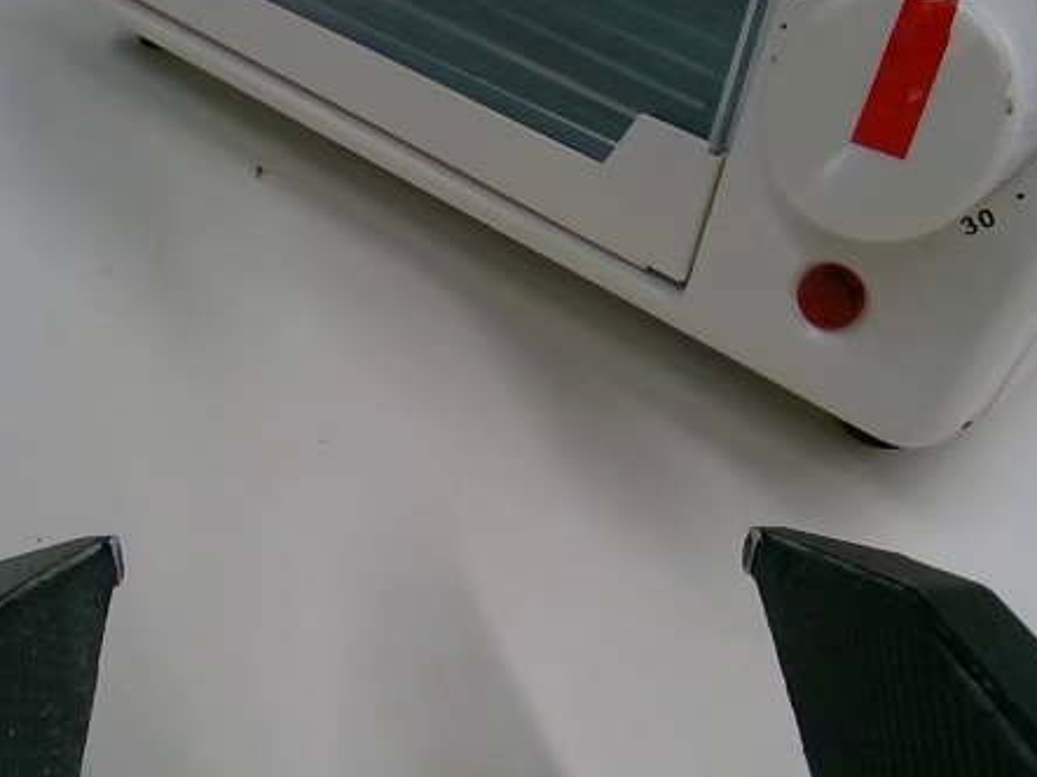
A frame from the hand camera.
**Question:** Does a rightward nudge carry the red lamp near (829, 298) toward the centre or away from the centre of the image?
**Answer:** Away from the centre

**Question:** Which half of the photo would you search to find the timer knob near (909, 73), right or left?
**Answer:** Right

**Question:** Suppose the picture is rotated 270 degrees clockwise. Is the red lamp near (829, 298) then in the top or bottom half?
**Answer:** Top

